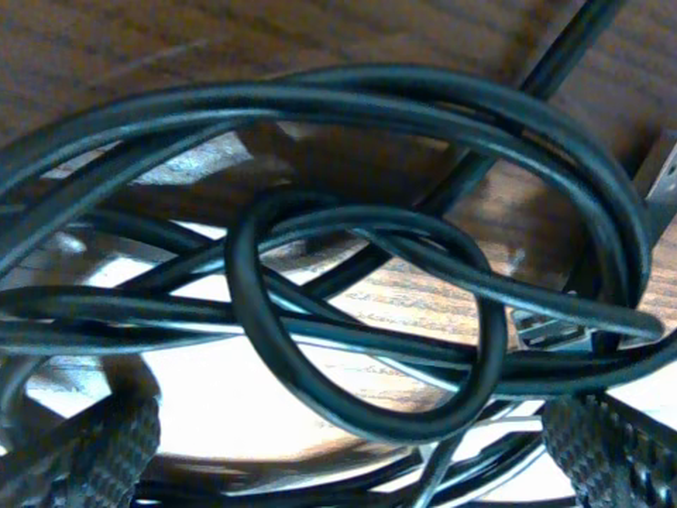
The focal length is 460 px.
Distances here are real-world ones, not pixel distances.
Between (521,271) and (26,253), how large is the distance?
9.1 cm

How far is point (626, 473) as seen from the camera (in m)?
0.071

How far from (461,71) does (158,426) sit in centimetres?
9.2

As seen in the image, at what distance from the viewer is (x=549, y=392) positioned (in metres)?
0.086

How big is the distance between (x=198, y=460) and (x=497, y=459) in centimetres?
8.1

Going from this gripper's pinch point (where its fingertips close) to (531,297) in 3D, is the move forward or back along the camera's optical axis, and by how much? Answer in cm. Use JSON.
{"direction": "back", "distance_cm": 1.9}

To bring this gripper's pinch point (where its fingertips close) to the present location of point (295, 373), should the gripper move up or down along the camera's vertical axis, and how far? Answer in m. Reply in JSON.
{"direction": "up", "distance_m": 0.018}

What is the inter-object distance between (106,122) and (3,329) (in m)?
0.032

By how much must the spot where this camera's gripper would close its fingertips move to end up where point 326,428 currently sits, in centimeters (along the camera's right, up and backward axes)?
(-0.4, -1.1, -2.2)

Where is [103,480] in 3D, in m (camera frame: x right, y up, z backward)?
(-0.042, -0.041, -0.083)

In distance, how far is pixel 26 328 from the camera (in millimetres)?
65

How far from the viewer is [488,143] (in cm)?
6.9

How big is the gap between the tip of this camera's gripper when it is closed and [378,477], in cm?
4.5

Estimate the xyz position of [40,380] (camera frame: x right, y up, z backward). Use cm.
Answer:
(-5.6, -2.4, -8.7)

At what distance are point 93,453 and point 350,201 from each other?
62mm

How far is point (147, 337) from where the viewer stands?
2.79 inches

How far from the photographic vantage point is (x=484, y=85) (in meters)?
0.066

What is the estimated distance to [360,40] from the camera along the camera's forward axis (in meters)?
0.063

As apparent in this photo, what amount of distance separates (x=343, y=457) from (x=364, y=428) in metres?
0.071

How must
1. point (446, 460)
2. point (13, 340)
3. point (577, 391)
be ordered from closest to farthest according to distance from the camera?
point (13, 340)
point (577, 391)
point (446, 460)

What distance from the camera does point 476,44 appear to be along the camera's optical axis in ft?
0.220

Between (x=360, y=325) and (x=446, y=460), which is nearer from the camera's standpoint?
(x=360, y=325)

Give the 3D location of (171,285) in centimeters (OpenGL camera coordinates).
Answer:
(-2.6, -0.5, -7.2)

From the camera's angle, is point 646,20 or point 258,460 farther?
point 258,460

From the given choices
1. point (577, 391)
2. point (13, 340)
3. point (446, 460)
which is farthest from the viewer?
point (446, 460)

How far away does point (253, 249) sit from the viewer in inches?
2.58

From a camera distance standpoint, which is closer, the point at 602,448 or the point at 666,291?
the point at 602,448
